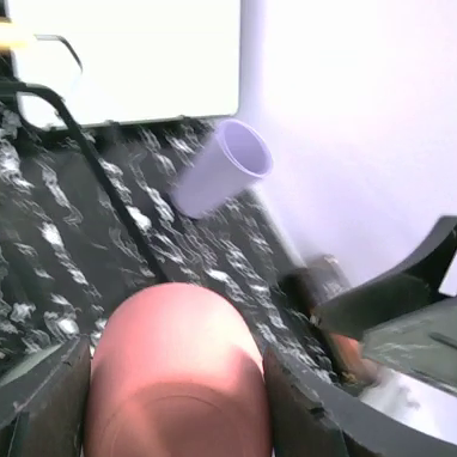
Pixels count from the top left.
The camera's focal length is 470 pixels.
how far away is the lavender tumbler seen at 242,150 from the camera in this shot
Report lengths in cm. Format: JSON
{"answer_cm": 62.8}

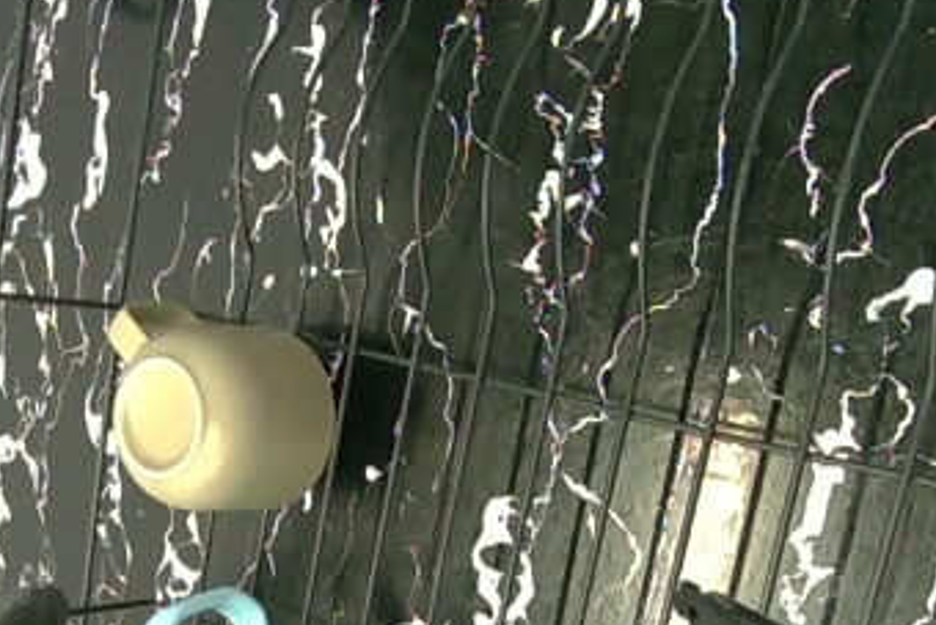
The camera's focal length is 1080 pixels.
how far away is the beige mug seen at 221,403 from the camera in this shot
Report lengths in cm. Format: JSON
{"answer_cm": 34.0}

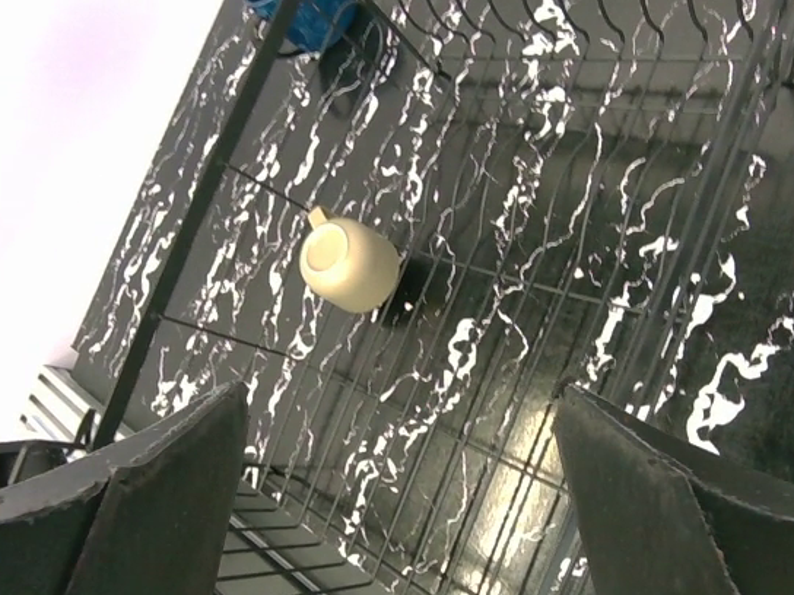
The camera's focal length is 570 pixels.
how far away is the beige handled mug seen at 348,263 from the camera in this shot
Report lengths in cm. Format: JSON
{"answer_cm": 40.3}

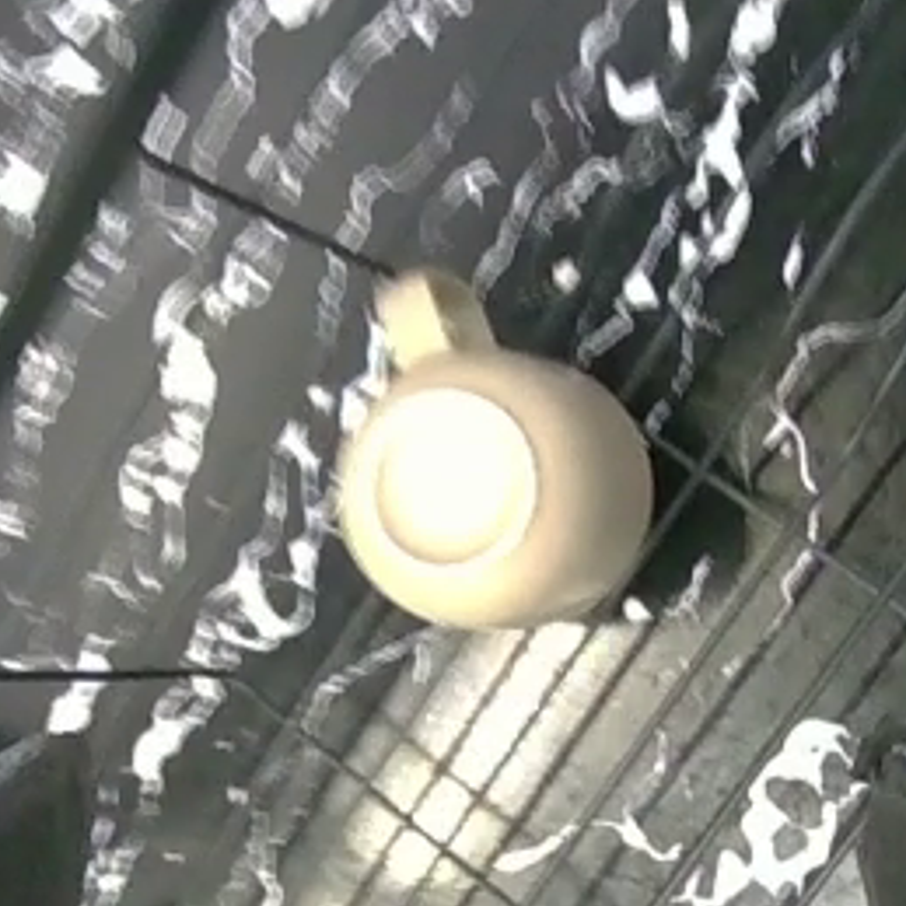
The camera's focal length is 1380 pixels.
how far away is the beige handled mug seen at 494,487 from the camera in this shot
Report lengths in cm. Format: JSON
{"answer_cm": 28.4}

